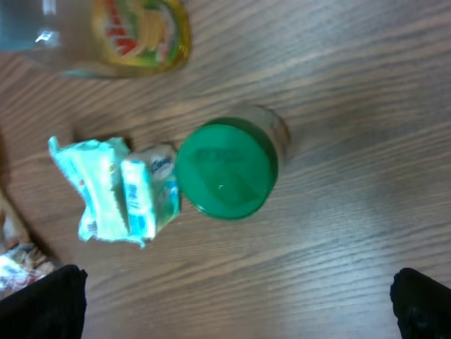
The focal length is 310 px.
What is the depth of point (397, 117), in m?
0.236
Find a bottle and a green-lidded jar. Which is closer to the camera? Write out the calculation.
Bottle: pixel (96, 38), depth ≈ 15.8 cm
Green-lidded jar: pixel (233, 153), depth ≈ 19.0 cm
Comparison: 15.8 < 19.0
Answer: bottle
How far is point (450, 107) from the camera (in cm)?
22.5
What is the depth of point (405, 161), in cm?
24.5
